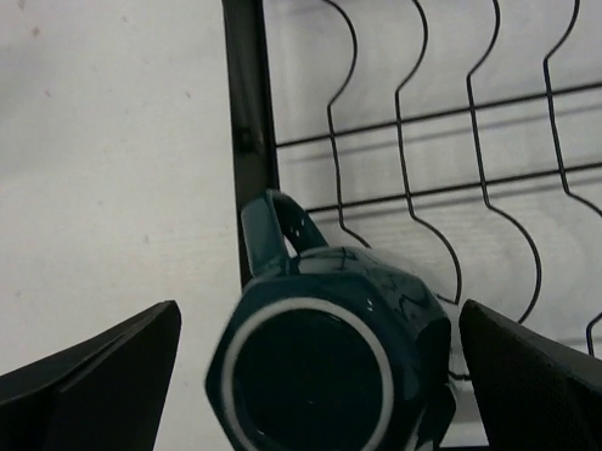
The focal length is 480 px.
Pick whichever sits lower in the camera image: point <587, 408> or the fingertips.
Point <587, 408>
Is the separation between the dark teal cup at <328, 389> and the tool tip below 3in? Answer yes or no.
Yes
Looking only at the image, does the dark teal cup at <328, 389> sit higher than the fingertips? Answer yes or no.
No
